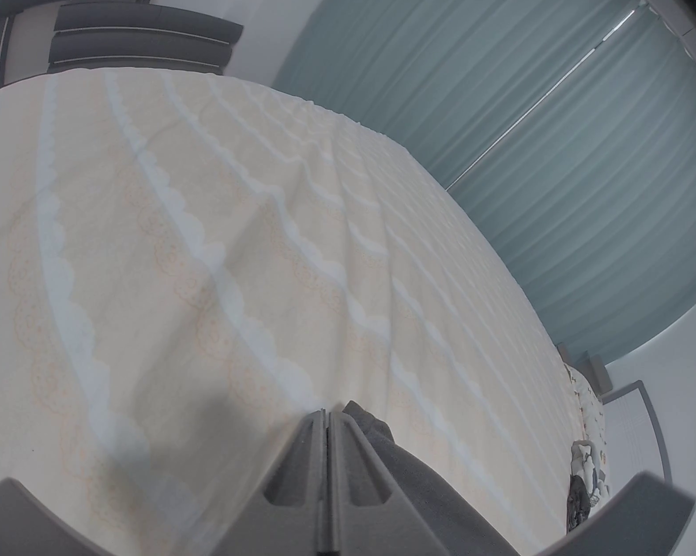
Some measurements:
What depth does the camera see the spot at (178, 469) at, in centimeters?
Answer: approximately 5.3 cm
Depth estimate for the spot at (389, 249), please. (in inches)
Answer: approximately 10.0 in
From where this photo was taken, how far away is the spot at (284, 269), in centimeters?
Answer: approximately 14.3 cm
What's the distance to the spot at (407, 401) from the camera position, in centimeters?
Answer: approximately 14.6 cm
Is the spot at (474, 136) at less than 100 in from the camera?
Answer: yes
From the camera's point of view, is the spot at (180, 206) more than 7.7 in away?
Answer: no
